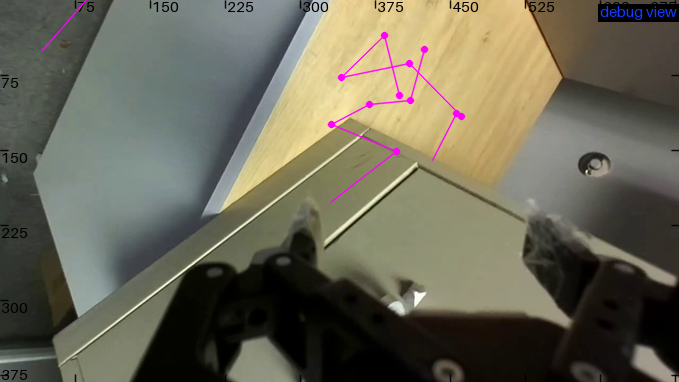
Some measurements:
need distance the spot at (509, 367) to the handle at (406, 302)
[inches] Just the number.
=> 9.1
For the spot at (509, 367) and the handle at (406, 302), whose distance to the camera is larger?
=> handle at (406, 302)
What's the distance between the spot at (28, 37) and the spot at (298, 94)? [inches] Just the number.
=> 35.4
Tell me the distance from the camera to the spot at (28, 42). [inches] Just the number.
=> 36.7
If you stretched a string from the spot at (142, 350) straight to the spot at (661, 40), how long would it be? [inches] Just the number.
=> 29.2
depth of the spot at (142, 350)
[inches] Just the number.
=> 13.0
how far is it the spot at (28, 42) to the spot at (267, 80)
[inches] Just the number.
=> 33.9
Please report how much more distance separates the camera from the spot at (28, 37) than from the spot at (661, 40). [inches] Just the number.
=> 15.1
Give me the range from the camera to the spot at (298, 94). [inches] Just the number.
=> 16.9
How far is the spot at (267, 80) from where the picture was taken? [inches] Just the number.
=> 17.2
